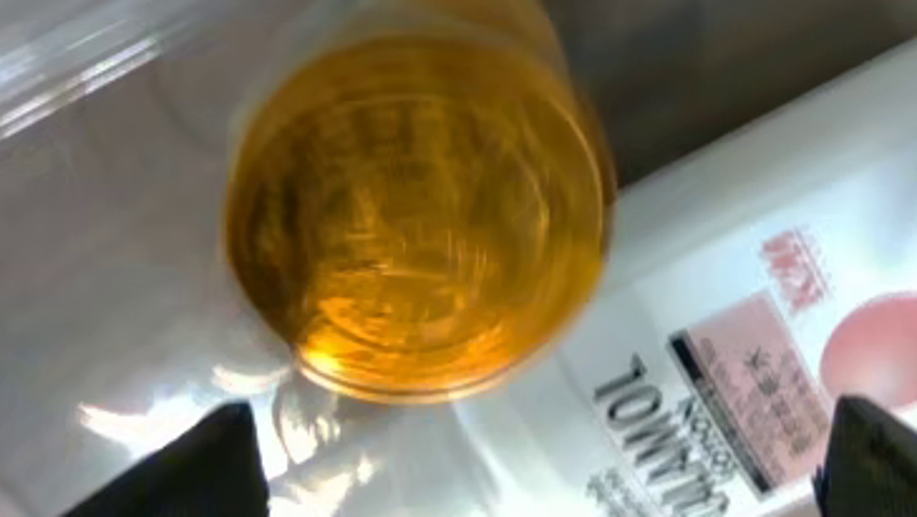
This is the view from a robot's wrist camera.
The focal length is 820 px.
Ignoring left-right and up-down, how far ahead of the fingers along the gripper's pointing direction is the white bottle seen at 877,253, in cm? 2.6 centimeters
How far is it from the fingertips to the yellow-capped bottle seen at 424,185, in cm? 3.5 centimeters
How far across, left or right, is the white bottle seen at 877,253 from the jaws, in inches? right by 1.8 inches
